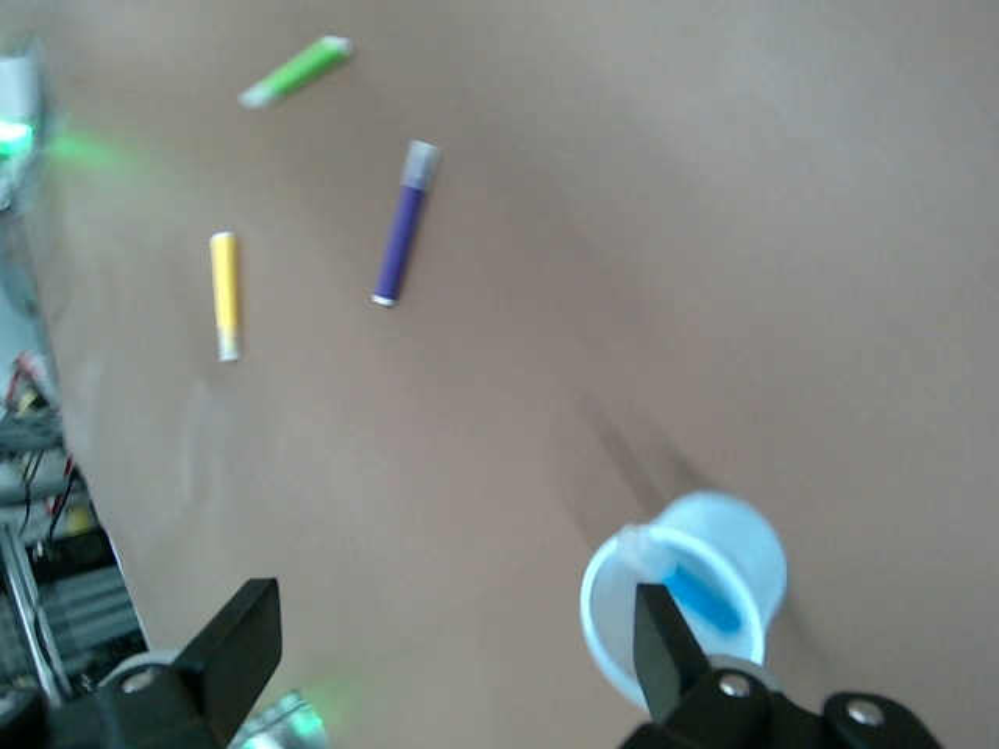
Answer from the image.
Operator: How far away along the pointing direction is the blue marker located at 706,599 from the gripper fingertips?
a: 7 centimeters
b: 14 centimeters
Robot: b
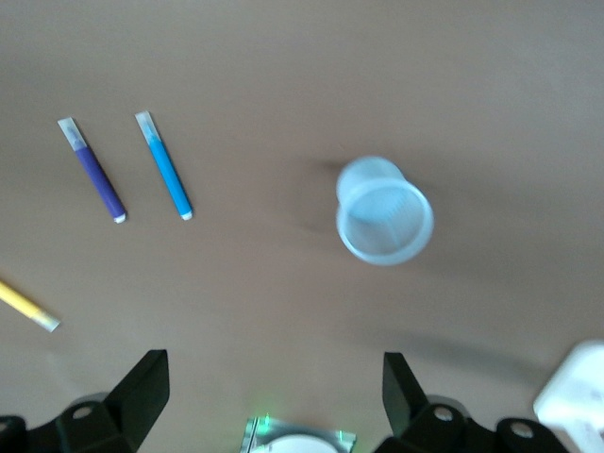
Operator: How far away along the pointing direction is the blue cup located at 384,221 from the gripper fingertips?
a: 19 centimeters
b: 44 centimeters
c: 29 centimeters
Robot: c
